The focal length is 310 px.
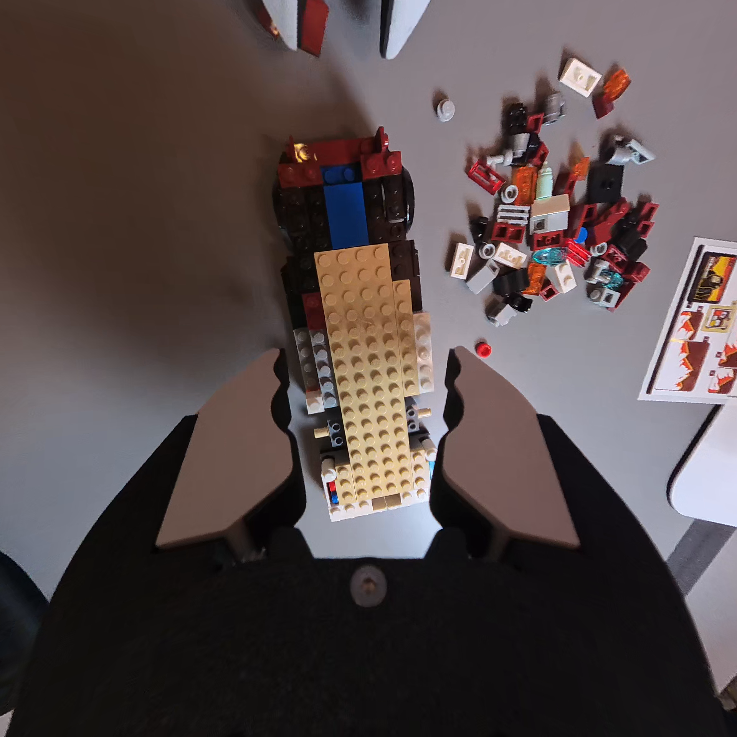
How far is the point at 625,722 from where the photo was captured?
3.7 cm

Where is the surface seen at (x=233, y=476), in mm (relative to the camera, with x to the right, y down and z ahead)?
(-31, 25, 71)

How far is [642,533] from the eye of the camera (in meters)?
0.060

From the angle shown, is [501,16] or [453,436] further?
[501,16]

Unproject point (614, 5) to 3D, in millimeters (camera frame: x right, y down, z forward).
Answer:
(108, -159, 136)

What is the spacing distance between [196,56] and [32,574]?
273 millimetres

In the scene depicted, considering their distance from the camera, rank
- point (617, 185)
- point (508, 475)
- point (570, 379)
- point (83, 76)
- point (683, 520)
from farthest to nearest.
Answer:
point (683, 520) → point (570, 379) → point (617, 185) → point (83, 76) → point (508, 475)

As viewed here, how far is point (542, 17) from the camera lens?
133 millimetres

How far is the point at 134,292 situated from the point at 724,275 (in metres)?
0.320

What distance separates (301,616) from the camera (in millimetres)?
46

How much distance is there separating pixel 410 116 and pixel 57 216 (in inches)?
6.15

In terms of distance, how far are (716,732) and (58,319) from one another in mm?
221

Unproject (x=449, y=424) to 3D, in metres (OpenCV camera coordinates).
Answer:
(0.028, 0.019, 0.106)

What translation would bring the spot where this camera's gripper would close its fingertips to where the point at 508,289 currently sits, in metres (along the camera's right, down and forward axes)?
(0.073, -0.033, 0.016)

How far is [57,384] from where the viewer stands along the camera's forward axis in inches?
5.82

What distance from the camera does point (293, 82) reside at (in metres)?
0.128

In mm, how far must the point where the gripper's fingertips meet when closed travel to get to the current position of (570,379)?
133

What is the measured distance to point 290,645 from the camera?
43 mm

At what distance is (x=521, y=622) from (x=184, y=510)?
0.210ft

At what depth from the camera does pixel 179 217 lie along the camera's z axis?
5.34 inches

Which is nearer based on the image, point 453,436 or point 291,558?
point 291,558

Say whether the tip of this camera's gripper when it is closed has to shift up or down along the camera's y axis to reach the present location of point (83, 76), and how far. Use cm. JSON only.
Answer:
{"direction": "up", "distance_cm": 10.3}

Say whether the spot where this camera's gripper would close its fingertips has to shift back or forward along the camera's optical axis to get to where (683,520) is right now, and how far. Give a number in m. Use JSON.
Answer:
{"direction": "forward", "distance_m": 0.097}

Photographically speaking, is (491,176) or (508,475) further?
(491,176)

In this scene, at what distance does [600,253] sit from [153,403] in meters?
0.245

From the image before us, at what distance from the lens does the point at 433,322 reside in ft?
0.545

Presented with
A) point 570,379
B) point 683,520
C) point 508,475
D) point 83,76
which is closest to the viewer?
point 508,475
